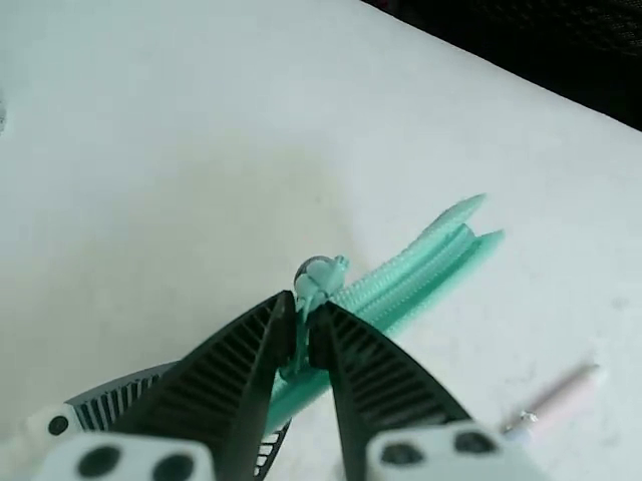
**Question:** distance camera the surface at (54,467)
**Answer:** Around 2.8 inches

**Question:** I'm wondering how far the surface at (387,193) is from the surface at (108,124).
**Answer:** Around 9.7 inches

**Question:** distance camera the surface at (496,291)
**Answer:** Around 13.5 inches

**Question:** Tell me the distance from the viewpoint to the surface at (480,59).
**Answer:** Around 16.2 inches

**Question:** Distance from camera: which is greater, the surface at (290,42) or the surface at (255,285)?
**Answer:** The surface at (290,42)

